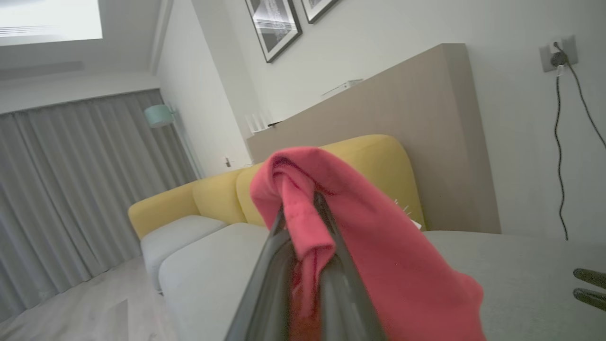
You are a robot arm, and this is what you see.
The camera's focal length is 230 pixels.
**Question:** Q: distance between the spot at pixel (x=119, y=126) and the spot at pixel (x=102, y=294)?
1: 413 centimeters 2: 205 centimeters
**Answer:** 2

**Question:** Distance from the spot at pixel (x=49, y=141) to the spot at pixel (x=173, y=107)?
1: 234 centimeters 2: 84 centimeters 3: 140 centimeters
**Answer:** 3

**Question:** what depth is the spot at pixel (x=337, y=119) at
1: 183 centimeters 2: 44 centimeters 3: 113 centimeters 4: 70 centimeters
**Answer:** 3

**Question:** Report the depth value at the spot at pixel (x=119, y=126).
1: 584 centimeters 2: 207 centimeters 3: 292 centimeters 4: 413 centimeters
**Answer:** 3

